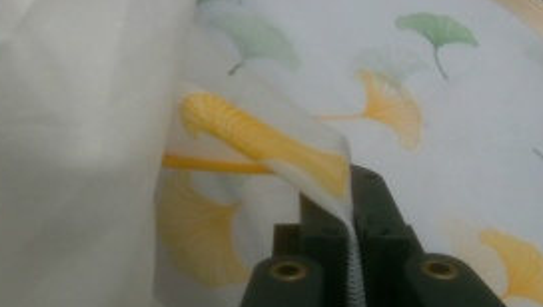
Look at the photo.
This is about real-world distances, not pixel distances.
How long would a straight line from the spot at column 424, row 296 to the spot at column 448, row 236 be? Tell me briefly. Best guess: 155 mm.
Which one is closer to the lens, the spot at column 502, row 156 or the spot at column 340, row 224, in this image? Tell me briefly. Closer: the spot at column 340, row 224
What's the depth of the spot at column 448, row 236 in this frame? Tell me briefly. The depth is 202 mm.
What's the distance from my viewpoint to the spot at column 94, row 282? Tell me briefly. Maybe 151 mm.
